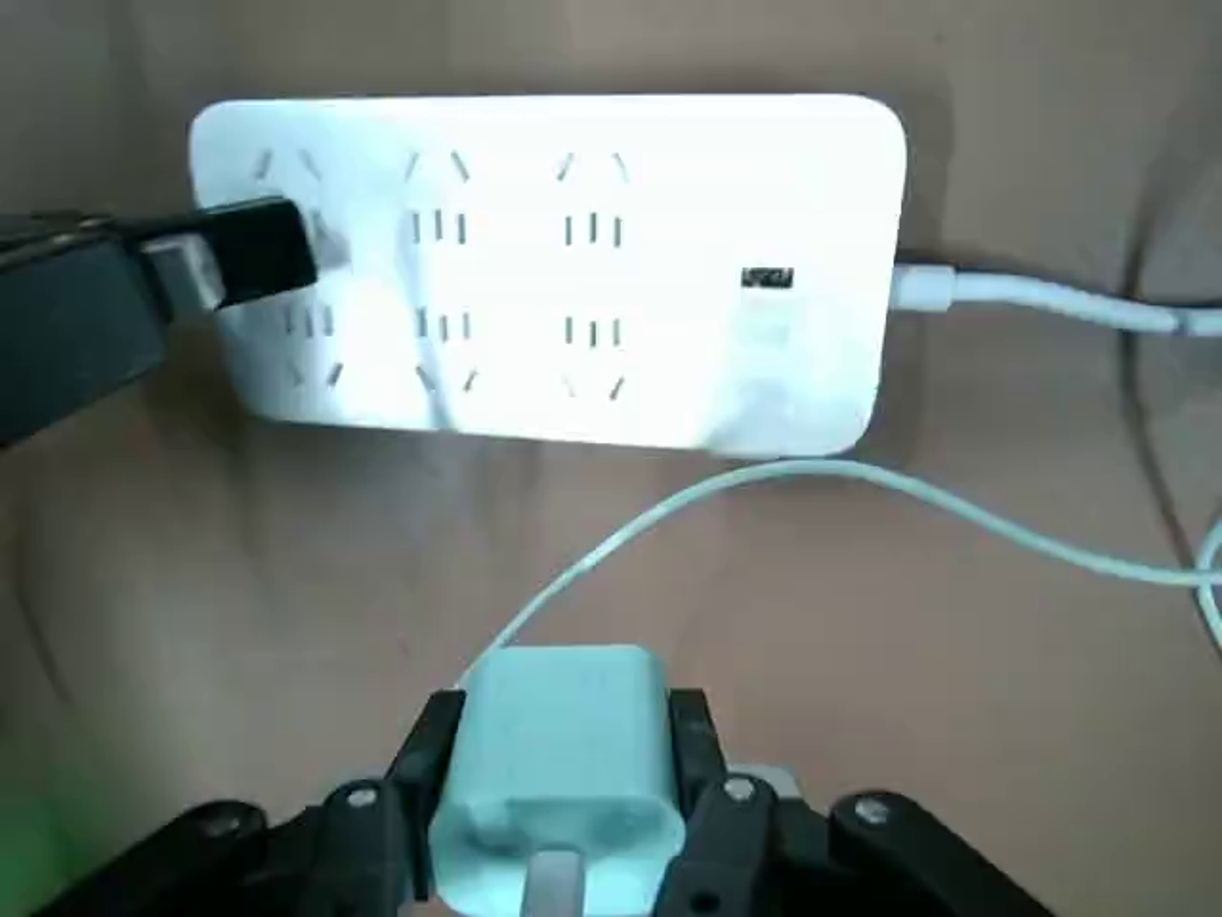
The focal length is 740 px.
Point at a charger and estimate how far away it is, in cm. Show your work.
Pixel: (554, 753)
Edges: (443, 781), (676, 781)
Span in pixels = 676 - 443 = 233 px
True span ~ 3.8 cm
Depth = focal length * true span / span in pixels = 740 * 3.8 / 233 = 12.1 cm
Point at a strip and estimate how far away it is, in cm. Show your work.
Pixel: (667, 174)
Edges: (193, 277), (890, 277)
Span in pixels = 890 - 193 = 697 px
True span ~ 16.1 cm
Depth = focal length * true span / span in pixels = 740 * 16.1 / 697 = 17.1 cm
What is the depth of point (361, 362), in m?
0.21
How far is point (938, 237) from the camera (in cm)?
19.7
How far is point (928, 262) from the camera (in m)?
0.20
